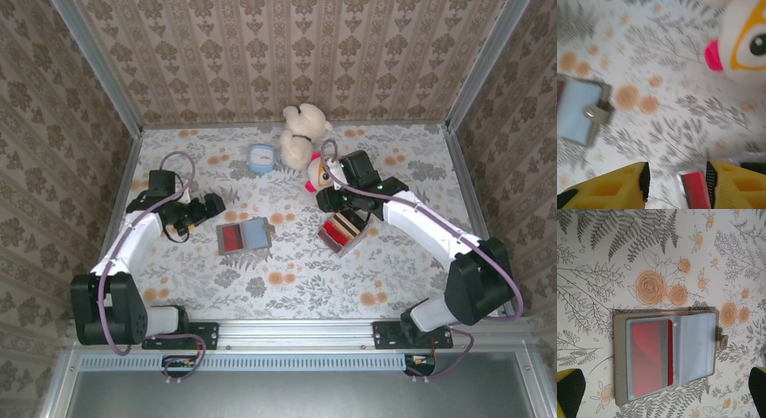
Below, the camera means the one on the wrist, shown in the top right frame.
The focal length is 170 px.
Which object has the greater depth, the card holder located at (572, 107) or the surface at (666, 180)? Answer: The card holder located at (572, 107).
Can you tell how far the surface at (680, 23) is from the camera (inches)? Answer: 10.8 inches.
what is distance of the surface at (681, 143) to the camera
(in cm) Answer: 23.9 centimeters.
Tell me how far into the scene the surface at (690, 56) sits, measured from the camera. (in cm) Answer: 25.9 centimeters.
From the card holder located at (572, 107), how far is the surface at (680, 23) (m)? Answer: 0.225 meters.
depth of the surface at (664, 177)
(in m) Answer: 0.237 meters.
